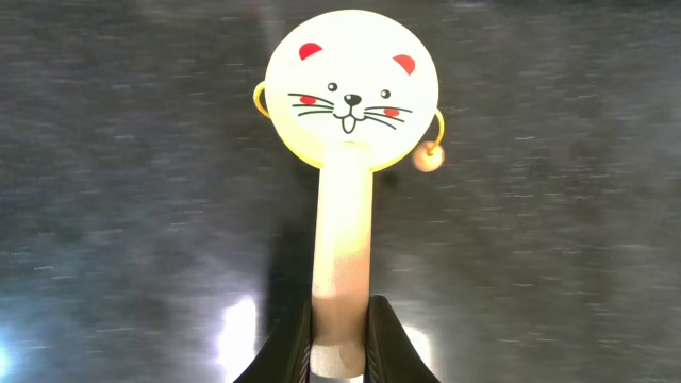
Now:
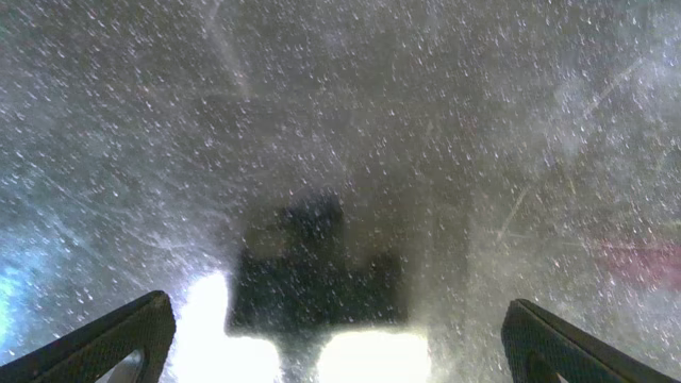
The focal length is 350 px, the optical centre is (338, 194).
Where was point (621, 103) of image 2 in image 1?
out of view
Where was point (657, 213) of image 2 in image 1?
out of view
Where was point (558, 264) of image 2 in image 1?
out of view
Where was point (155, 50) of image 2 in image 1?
hidden
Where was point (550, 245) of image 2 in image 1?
out of view
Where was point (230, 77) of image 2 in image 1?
hidden
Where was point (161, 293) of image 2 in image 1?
on the gripper
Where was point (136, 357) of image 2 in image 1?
on the gripper
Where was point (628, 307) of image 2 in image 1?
out of view
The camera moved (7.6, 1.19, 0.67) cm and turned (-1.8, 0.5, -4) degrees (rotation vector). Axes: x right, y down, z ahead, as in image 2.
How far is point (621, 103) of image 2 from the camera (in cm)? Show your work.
In image 1: out of view, so can't triangulate
Depth by eye ≈ 18.1 cm
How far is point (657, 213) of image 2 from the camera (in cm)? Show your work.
In image 1: out of view, so can't triangulate
Depth by eye ≈ 17.8 cm
